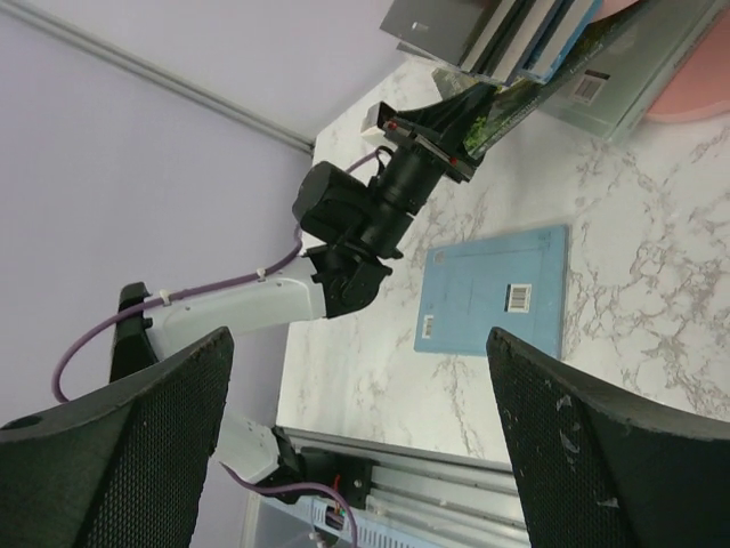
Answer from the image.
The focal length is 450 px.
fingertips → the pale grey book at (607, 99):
427 mm.
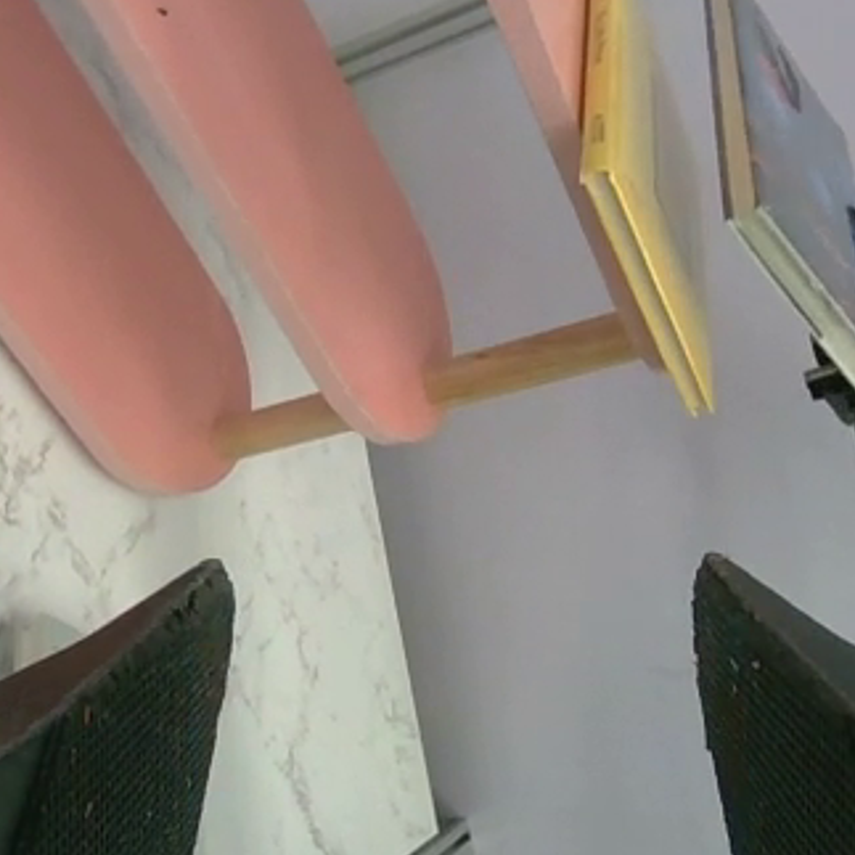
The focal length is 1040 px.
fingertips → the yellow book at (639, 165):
336 mm.
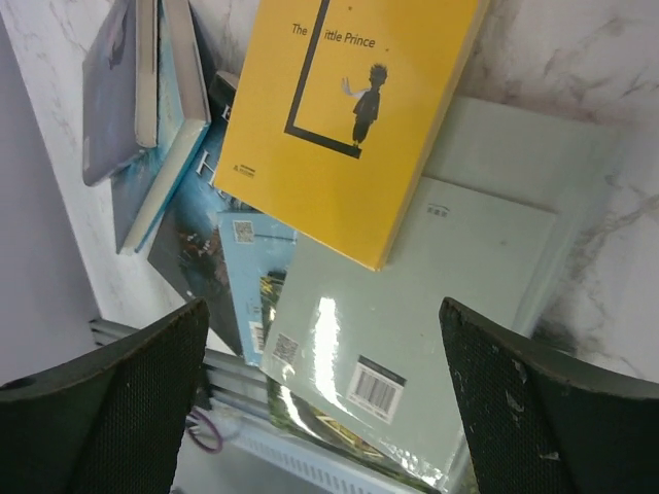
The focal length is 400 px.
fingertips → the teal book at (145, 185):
269 mm.
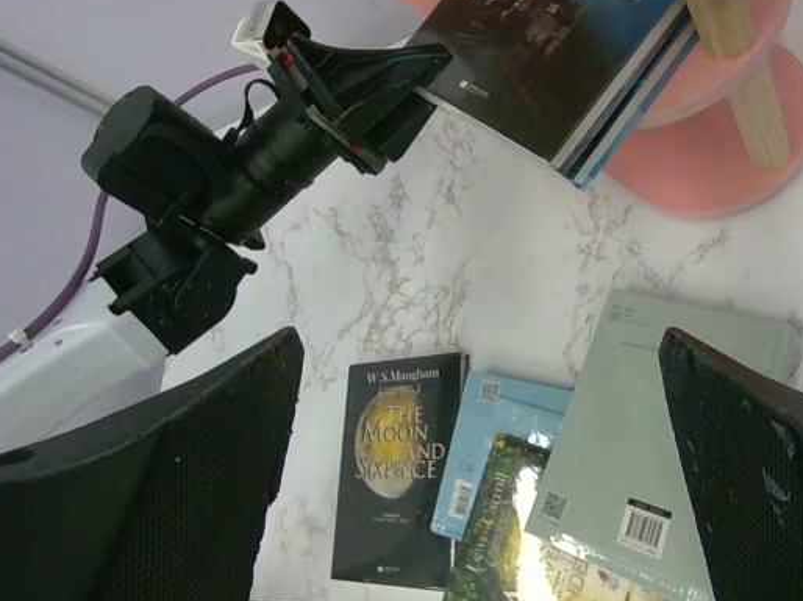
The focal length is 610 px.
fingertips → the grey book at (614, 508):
364 mm.
